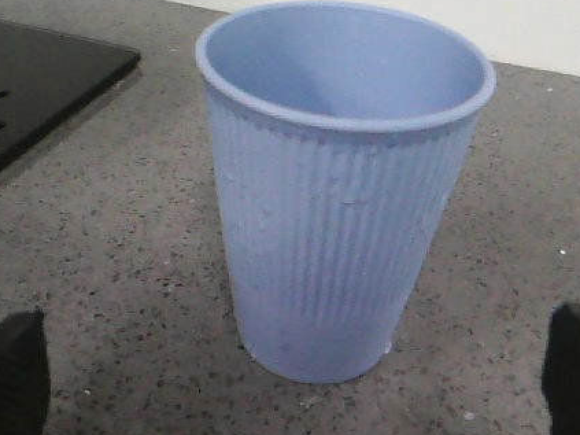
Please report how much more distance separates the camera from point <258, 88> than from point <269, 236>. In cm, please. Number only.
3.1
